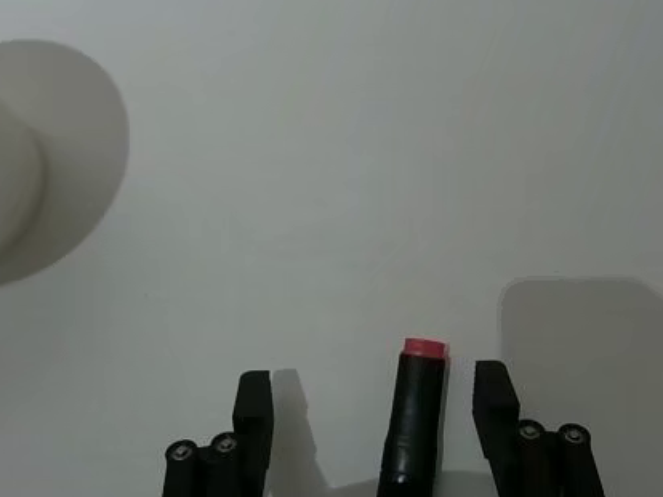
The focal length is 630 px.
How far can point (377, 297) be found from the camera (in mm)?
212

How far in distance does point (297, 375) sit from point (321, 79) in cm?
10.6

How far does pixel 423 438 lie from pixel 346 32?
0.146 m

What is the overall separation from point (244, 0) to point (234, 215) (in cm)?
8.7

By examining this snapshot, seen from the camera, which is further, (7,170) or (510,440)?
(7,170)

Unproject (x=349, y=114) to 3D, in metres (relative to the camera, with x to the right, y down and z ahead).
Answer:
(0.007, -0.049, 0.227)

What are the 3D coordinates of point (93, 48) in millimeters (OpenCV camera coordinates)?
(-93, -78, 245)

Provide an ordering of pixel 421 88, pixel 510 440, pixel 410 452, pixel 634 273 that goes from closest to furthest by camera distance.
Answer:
1. pixel 510 440
2. pixel 410 452
3. pixel 634 273
4. pixel 421 88

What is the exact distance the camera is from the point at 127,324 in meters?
0.219

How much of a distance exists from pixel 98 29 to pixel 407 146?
13.1 cm

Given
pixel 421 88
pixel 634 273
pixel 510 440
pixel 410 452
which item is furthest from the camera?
pixel 421 88

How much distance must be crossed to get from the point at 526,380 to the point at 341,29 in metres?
0.142

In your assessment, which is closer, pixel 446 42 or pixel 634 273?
pixel 634 273

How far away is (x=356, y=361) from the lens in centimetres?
20.8

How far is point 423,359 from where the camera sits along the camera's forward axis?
190mm

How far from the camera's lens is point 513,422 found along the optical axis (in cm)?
15.0

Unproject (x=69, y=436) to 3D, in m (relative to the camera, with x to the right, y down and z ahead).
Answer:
(-0.085, 0.061, 0.213)

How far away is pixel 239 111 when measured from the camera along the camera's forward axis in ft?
0.760

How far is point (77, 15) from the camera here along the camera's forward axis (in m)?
0.249

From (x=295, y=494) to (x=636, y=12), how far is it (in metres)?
0.206

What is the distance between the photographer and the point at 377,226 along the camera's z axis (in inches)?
8.53

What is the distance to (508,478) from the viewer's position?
14.5cm

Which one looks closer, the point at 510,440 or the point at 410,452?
the point at 510,440
